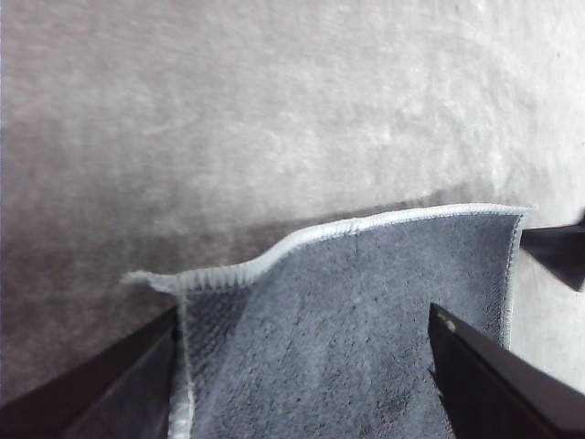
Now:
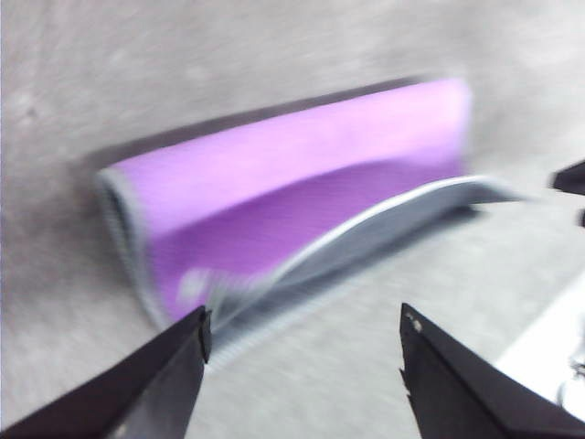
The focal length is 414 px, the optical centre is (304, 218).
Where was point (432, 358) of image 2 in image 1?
on the gripper
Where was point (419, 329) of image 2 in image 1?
on the gripper
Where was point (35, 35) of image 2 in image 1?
out of view
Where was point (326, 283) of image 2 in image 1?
out of view
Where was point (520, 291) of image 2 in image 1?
out of view
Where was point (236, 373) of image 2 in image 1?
out of view
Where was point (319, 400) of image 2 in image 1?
out of view
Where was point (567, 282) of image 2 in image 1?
out of view
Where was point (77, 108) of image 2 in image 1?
out of view
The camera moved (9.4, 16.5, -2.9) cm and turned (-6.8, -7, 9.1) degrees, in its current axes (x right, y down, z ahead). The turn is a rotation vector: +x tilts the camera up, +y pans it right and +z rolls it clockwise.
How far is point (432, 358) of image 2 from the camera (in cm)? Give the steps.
Same point in image 1: it moves with the camera, so can't triangulate
Estimated depth ~ 9.6 cm
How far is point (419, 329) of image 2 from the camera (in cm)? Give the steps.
Same point in image 1: it moves with the camera, so can't triangulate
Estimated depth ~ 10.8 cm
